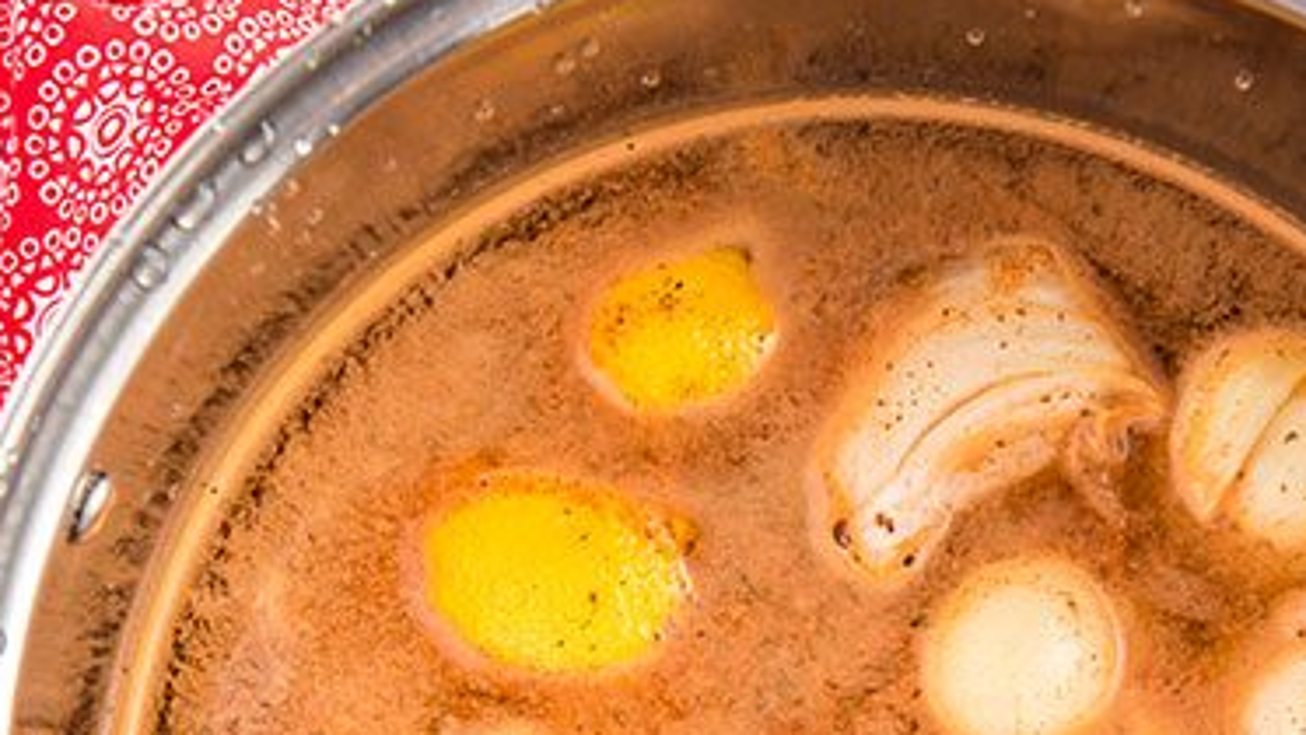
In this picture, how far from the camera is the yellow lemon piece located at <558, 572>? 72.0 cm
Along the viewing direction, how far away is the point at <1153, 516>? 72.4 cm
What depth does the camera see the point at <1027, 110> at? 74.0 cm
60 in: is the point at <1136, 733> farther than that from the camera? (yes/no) no
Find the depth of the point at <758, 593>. 72.3 cm
